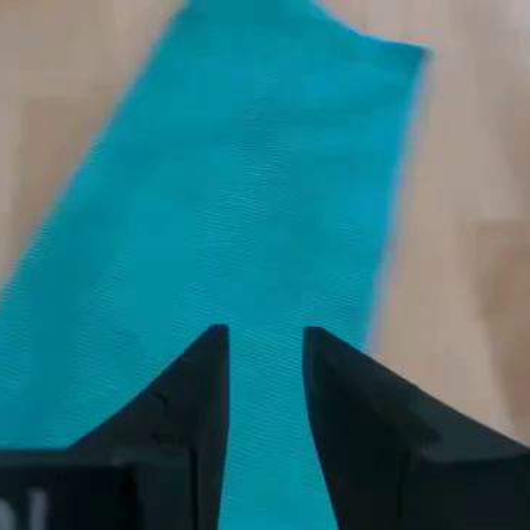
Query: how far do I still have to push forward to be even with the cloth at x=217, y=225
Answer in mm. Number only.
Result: 141
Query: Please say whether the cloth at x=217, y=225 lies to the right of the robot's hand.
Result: no
